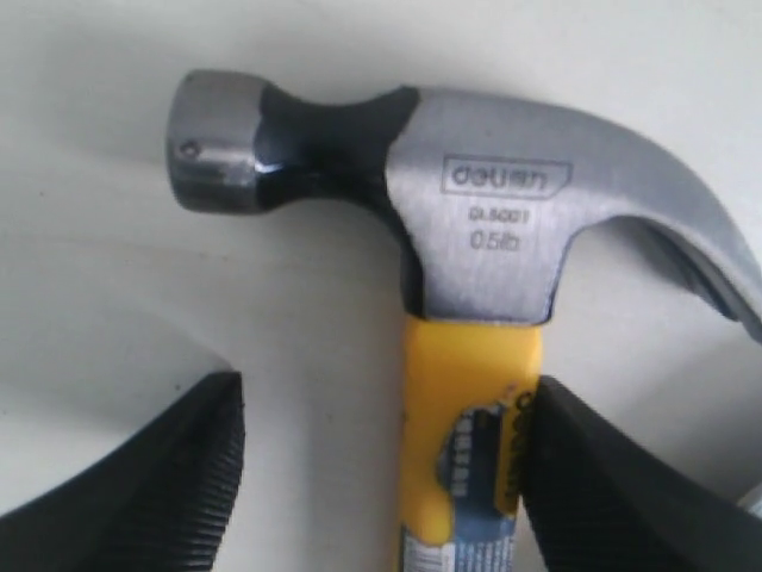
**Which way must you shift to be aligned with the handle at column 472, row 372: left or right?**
Right.

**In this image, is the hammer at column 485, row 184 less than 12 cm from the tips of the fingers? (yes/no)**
Yes.

